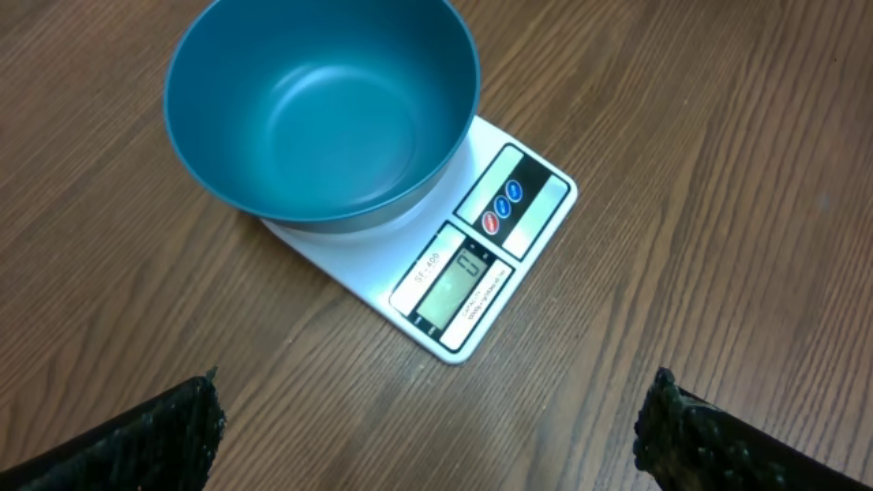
Tell me whether the display is left or right of the end effector. Right.
What's the straight-line gap from fingertip to the scale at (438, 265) (cm)? Around 19.2 centimetres.
By how much should the gripper move forward to bring its tips level with the display (cm)? Around 17.2 centimetres.
